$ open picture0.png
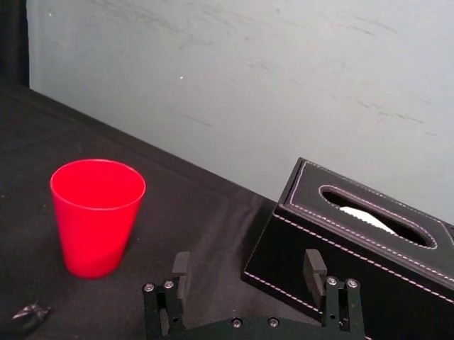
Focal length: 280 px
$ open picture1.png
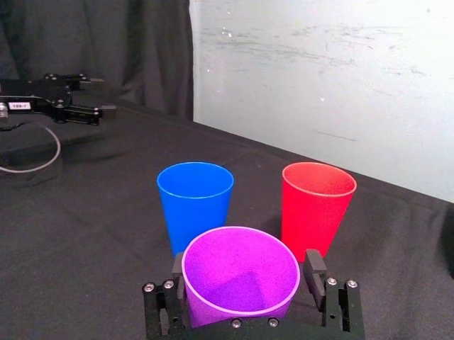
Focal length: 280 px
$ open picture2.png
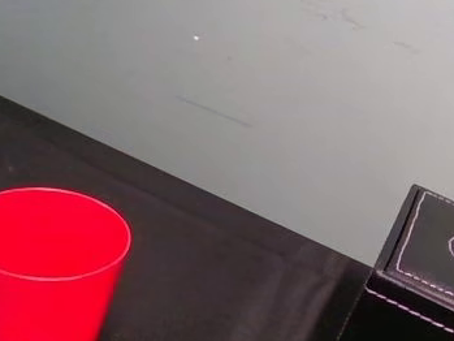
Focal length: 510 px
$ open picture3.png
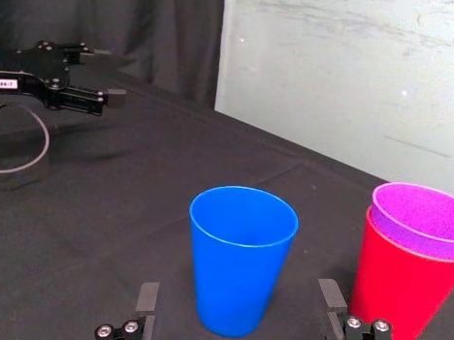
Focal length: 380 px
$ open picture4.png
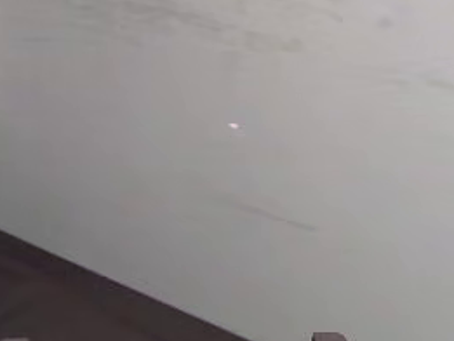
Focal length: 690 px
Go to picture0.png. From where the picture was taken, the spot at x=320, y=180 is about 29.0 centimetres away.
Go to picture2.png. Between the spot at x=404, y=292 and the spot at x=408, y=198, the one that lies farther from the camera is the spot at x=408, y=198.
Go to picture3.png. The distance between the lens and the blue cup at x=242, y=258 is 20.6 centimetres.
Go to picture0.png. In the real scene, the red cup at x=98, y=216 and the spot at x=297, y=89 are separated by 54.1 centimetres, point to point.
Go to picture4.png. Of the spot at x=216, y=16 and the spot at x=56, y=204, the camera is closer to the spot at x=216, y=16.
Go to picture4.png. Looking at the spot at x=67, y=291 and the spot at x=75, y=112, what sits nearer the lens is the spot at x=67, y=291.
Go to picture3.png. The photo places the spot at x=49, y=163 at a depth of 42.0 centimetres.
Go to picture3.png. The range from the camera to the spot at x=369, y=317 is 24.7 centimetres.
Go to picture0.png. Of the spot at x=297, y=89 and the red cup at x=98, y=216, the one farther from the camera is the spot at x=297, y=89.
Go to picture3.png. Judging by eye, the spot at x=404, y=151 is 73.0 centimetres from the camera.
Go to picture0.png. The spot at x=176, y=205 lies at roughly 34.0 centimetres from the camera.
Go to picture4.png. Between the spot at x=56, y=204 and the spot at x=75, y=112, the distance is 13.0 centimetres.
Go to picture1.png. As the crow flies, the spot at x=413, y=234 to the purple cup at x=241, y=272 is 23.9 centimetres.
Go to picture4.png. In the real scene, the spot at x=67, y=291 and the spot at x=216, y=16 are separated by 36.2 centimetres, point to point.
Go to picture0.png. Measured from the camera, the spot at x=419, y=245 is 24.7 centimetres away.
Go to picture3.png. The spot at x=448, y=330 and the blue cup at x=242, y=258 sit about 17.3 centimetres from each other.
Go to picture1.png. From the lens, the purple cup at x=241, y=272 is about 18.6 centimetres away.
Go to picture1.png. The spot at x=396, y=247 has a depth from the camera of 29.2 centimetres.
